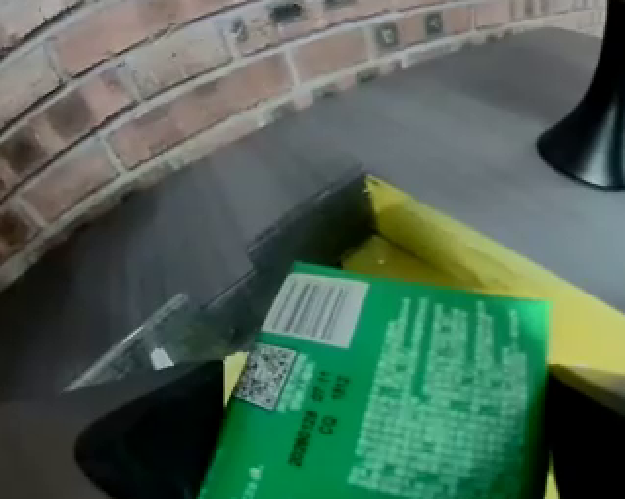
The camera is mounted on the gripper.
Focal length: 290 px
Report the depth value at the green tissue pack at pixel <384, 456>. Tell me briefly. The distance from the camera to the green tissue pack at pixel <384, 456> is 62 mm.
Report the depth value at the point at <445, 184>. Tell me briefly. The distance from the camera to the point at <445, 184> is 212 mm.
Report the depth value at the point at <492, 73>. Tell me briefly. The distance from the camera to the point at <492, 73> is 330 mm.
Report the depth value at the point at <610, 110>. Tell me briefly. The distance from the camera to the point at <610, 110> is 136 mm.
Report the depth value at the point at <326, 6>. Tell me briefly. The distance from the camera to the point at <326, 6> is 309 mm.
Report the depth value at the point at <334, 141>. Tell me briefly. The distance from the camera to the point at <334, 141> is 299 mm.
